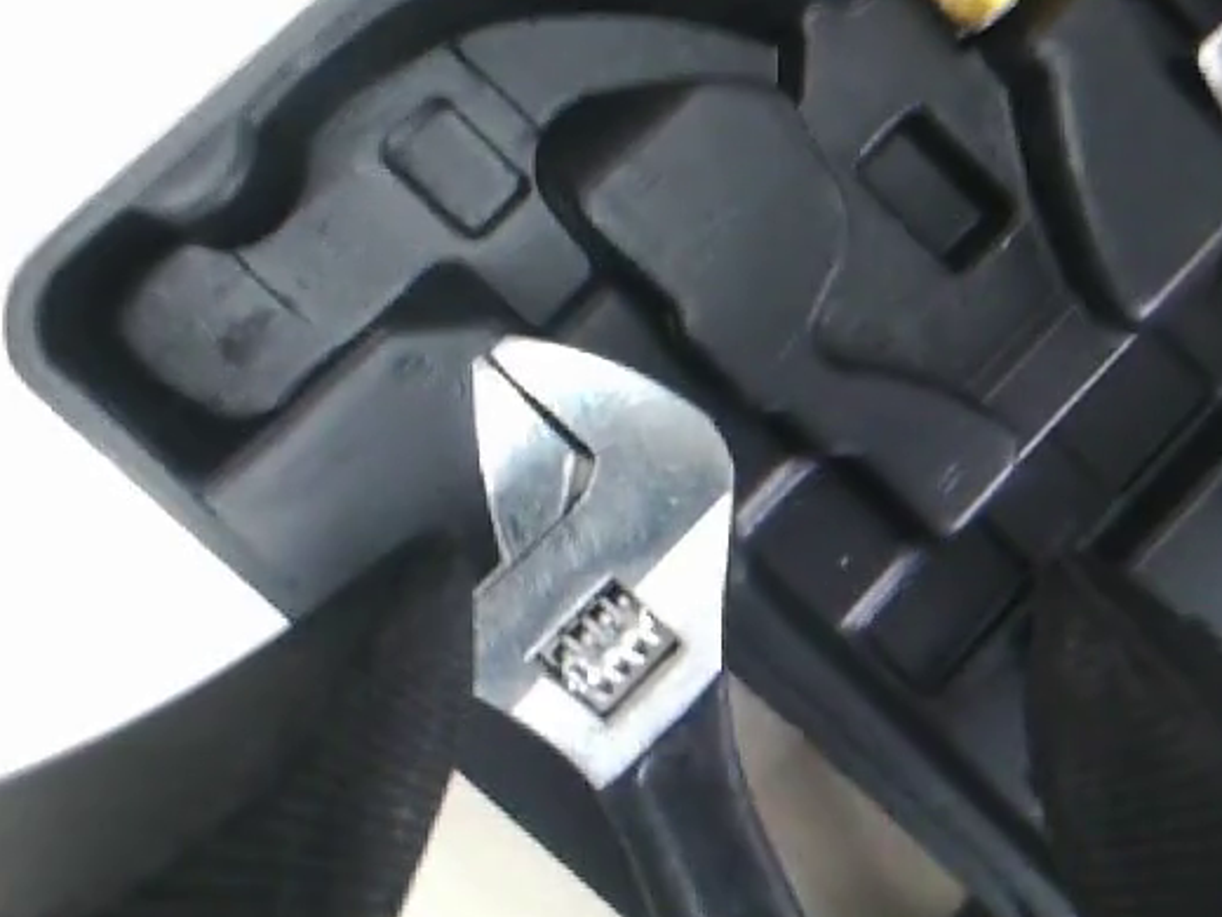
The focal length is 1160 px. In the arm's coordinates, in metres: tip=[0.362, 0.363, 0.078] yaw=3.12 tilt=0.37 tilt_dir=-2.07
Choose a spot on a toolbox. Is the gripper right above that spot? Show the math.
Toolbox: at (647, 106)
Spot straight below the gripper: (646, 519)
Offset right in the image ≈ -0.001 m
Offset up in the image ≈ 0.068 m
Image right, in the arm's axes = (cos(yaw), sin(yaw)) = (cos(3.12), sin(3.12)) = (-1.000, 0.022)
Image up, in the arm's axes = (-sin(yaw), cos(yaw)) = (-0.022, -1.000)
Move = offset right × image right + offset up × image up = -0.001 × (-1.000, 0.022) + 0.068 × (-0.022, -1.000) = (0.000, -0.068) m
Goal = tip + move = (0.362, 0.363) + (0.000, -0.068) = (0.362, 0.295) m
Distance to move = √(0.000² + (-0.068)²) = 0.068 m
Lined up (within 0.02 m)? 0.068 ≥ 0.02, so no
